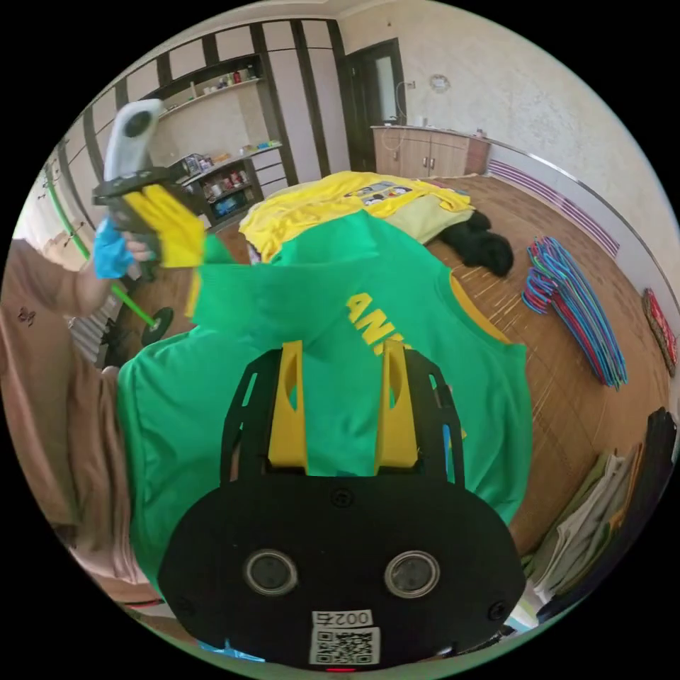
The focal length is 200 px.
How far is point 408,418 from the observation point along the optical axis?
2.83 inches

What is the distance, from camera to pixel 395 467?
58 millimetres

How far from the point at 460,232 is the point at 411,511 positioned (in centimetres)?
60.7

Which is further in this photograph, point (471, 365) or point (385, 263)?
point (385, 263)

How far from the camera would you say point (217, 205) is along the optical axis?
2.240m

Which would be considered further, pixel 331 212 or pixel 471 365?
pixel 331 212

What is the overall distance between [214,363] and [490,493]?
496 mm

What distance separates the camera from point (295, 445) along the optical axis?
6.3 cm

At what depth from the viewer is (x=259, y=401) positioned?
3.04 inches

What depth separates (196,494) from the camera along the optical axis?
183mm

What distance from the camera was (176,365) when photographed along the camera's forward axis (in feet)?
0.987

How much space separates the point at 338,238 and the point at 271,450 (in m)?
0.450

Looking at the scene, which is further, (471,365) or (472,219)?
(472,219)

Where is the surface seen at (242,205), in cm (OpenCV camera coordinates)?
(-158.8, -218.0, 243.8)

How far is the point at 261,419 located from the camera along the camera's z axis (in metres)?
0.071

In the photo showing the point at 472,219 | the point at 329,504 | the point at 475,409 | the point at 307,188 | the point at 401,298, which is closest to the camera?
the point at 329,504

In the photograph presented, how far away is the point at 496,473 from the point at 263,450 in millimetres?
316

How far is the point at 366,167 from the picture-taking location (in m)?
2.331

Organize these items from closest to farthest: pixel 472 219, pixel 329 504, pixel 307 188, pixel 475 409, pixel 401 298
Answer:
pixel 329 504
pixel 475 409
pixel 401 298
pixel 472 219
pixel 307 188

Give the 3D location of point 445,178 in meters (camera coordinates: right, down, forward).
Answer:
(0.736, -1.196, 1.014)

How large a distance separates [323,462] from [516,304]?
52.2 centimetres

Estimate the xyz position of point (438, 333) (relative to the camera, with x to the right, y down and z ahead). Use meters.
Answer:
(0.167, -0.018, 0.325)

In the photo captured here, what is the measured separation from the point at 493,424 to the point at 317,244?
18.69 inches
